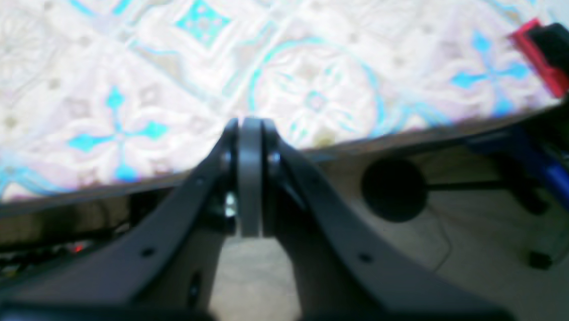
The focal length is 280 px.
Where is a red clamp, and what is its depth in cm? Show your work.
Location: (537, 52)
Opposite edges: (522, 26), (567, 90)
Size in pixels = sqrt((567 - 522)^2 + (90 - 26)^2) = 78 px
Actual size: about 5.9 cm
Depth = focal length * actual size / size in pixels = 280 * 5.9 / 78 = 21.2 cm
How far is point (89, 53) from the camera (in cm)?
17.7
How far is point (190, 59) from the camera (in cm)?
18.2
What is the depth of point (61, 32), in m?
0.18
